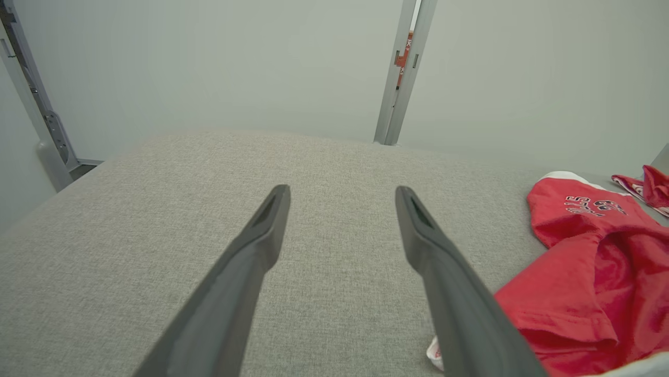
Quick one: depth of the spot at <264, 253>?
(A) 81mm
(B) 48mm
(A)
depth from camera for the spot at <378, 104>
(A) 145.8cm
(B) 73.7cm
(B)
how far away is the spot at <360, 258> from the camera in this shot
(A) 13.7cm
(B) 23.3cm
(B)
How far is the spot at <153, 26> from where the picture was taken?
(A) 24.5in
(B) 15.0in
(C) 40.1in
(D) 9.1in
(A)
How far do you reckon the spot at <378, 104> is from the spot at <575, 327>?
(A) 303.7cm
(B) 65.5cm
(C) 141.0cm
(B)
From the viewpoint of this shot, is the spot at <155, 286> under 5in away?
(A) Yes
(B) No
(B)
